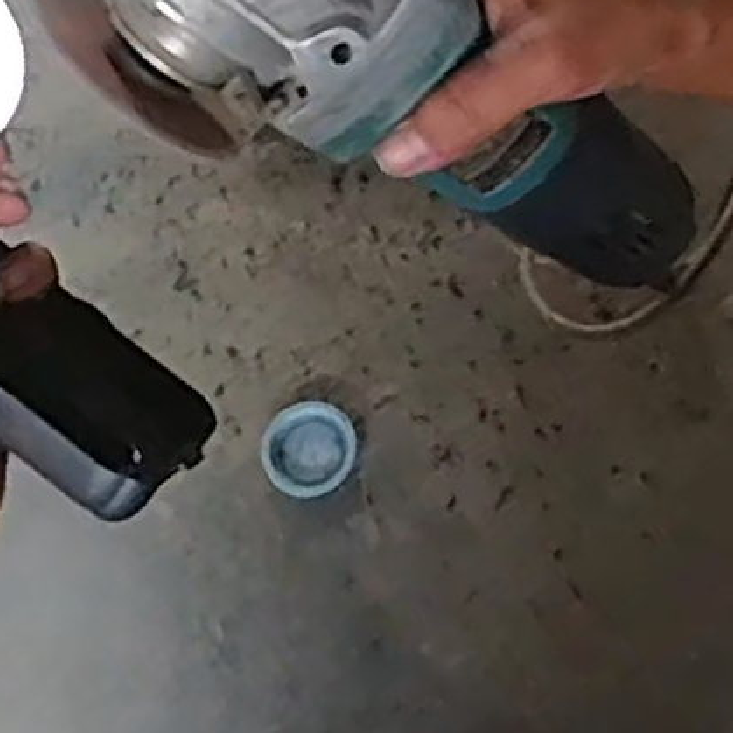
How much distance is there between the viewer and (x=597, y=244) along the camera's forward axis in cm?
44.1

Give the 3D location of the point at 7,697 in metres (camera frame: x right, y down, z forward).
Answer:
(-0.211, 0.193, 0.765)

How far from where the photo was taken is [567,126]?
1.261 feet

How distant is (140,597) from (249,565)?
69mm

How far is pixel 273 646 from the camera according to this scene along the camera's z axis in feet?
2.593

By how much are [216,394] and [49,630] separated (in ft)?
0.590

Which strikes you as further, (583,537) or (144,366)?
(583,537)

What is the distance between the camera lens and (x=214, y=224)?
89.3 cm

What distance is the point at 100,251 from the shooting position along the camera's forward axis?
0.887 meters

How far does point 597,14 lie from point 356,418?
0.509m

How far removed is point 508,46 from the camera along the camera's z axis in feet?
1.099

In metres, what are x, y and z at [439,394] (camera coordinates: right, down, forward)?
(0.052, 0.018, 0.823)

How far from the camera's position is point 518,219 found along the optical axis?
433mm

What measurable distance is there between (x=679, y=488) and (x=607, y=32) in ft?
1.605

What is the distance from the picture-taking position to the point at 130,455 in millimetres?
351

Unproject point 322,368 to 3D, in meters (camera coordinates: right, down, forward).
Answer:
(-0.029, 0.000, 0.838)

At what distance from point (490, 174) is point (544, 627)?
1.506 ft

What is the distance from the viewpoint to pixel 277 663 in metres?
0.787

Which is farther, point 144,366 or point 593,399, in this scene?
point 593,399

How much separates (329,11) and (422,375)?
52.6 centimetres
